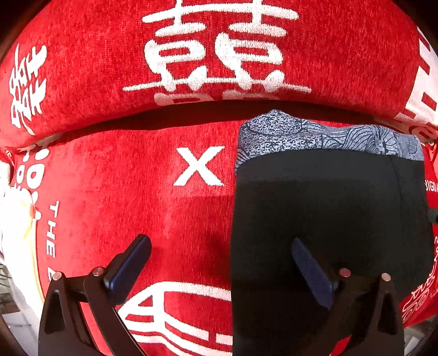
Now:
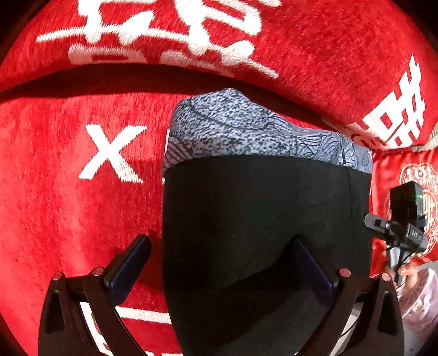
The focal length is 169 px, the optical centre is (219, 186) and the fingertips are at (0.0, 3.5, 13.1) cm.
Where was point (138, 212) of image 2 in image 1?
[220, 206]
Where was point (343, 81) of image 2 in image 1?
[368, 75]
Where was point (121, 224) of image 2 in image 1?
[206, 215]
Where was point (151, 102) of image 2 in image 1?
[225, 128]
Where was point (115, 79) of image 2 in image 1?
[195, 114]
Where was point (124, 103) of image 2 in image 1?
[204, 131]
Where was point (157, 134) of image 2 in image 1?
[233, 151]
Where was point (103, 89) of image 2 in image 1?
[186, 121]
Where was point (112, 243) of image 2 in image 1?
[198, 230]
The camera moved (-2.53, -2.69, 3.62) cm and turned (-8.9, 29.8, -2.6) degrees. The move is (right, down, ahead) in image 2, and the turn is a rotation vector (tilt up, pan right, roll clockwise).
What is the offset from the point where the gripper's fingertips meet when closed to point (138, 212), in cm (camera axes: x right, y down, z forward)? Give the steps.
Same point in image 1: (220, 206)
Lens distortion: small
Without the rotation = (220, 206) rotated by (8.9, -29.8, 2.6) degrees = (123, 178)
Parallax in y = 178 − 212 = -34 px
Pixels from centre = 178 − 186 = -8 px
Depth = (focal length × move down − pixels from centre × move ahead) / parallax = (169 × (-2.69) − (-8) × 3.62) / (-34) = (-454.61 − (-28.96)) / (-34) = -425.65 / (-34) = 12.5 cm
Right of the camera ≈ -6.6 cm
Down from the camera ≈ 2.1 cm
From the fingertips = (right, down, depth) − fingertips = (-6.6, 2.1, 12.5) − (0.0, 3.5, 13.1) = (-6.6, -1.4, -0.6) cm
Between the fingers? no
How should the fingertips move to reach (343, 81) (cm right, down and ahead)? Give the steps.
Same point in image 1: (368, 75)
Lens distortion: too large to triangulate
Depth by eye ≈ 11.9 cm
Right of the camera ≈ 13.5 cm
Down from the camera ≈ -11.5 cm
From the fingertips = (right, down, depth) − fingertips = (13.5, -11.5, 11.9) − (0.0, 3.5, 13.1) = (13.5, -15.0, -1.2) cm
Between the fingers? no
